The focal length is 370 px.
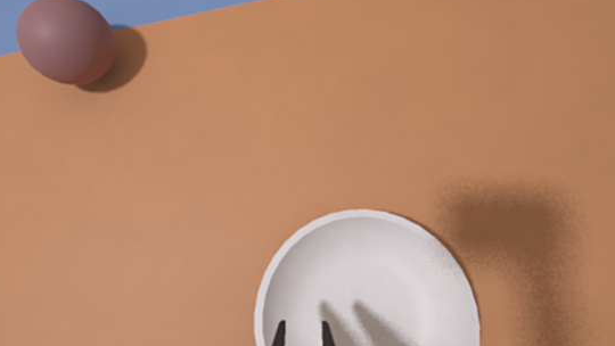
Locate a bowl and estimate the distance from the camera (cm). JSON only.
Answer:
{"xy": [368, 299], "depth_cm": 15.5}

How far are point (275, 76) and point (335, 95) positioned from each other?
32 millimetres

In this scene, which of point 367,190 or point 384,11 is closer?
point 367,190

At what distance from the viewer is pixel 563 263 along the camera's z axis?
0.532 feet

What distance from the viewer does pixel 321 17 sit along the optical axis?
0.197m

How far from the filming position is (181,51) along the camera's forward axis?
192mm

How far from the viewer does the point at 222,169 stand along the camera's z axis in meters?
0.175

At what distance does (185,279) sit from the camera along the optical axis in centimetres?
16.1

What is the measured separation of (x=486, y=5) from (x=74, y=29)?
0.657 feet

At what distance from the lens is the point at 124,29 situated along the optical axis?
0.196m

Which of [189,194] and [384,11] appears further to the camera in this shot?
[384,11]

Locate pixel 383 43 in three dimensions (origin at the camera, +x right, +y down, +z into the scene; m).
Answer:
(0.039, -0.066, 0.192)

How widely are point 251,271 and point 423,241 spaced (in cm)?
7.4

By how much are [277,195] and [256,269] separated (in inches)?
1.34

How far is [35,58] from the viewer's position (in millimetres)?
157

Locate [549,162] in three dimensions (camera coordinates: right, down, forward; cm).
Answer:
(11.1, -0.5, 17.4)

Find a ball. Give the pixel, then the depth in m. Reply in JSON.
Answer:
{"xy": [66, 40], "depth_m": 0.155}

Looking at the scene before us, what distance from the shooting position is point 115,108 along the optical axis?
18.4cm
